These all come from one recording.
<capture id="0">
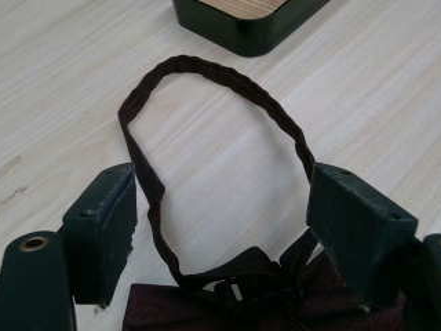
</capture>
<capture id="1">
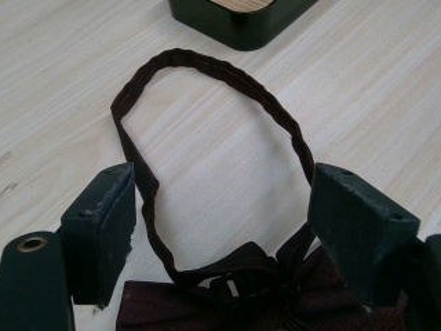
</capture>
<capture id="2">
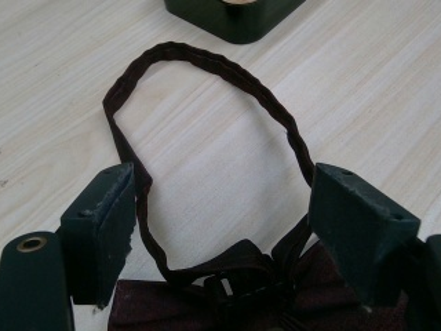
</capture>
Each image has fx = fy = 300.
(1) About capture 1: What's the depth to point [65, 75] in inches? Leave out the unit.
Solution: 8.8
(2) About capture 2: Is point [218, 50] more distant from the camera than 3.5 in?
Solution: yep
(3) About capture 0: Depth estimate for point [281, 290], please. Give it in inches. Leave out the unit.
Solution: 4.4
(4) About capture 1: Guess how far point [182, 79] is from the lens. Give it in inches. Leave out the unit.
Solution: 8.3
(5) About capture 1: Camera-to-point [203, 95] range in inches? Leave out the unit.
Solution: 7.9
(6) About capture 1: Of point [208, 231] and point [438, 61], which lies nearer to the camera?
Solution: point [208, 231]
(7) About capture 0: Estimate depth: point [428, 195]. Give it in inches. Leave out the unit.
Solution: 6.2
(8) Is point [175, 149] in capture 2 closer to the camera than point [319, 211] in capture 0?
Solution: nope
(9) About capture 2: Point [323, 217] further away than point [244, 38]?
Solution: nope
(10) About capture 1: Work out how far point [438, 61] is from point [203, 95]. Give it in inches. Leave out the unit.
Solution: 5.9
